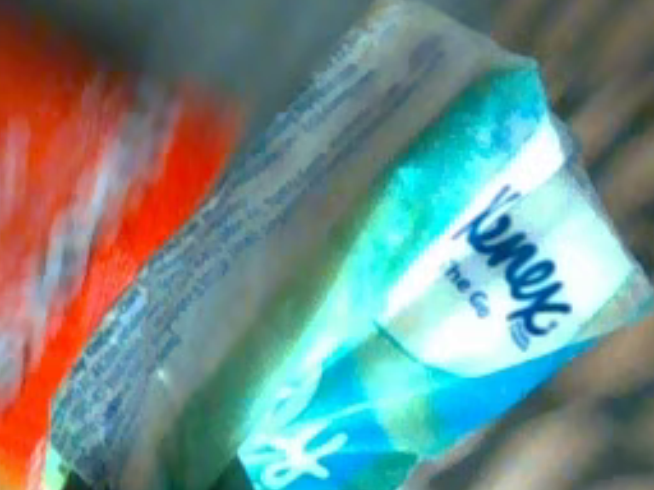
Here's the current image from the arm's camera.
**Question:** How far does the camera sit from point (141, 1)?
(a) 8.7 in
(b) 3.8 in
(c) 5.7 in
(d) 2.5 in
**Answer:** a

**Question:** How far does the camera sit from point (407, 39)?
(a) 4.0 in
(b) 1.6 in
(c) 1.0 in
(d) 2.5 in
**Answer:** a

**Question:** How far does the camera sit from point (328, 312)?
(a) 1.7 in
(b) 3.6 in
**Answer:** b

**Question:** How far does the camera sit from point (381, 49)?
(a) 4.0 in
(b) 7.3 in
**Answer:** a

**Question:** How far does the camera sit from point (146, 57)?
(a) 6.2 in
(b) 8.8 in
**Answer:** b

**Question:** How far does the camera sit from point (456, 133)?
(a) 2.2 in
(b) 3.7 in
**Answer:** b

